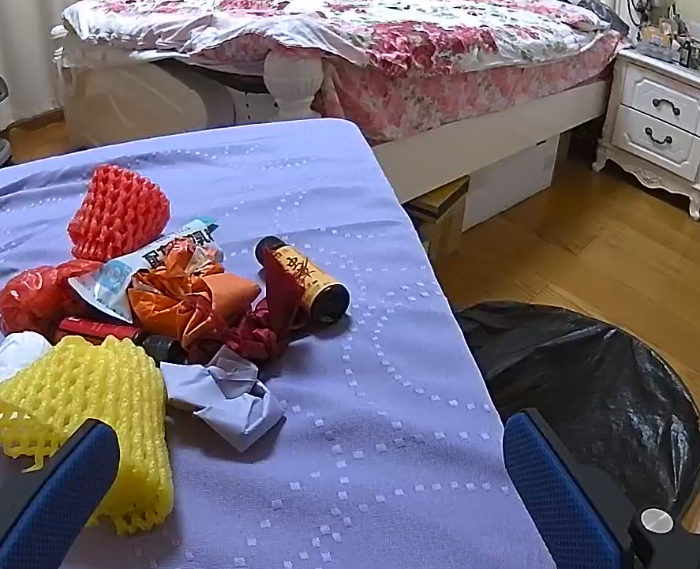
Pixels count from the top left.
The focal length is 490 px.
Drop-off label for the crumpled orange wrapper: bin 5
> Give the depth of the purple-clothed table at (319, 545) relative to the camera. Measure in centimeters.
16.0 cm
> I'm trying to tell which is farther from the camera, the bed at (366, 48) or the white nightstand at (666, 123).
the white nightstand
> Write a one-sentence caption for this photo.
Assorted wrappers, foam netting and other small items lie piled on a cloth-covered table in a bedroom.
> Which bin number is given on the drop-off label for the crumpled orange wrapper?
Bin 5
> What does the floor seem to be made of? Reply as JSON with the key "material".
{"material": "wood"}
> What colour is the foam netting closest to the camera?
Yellow
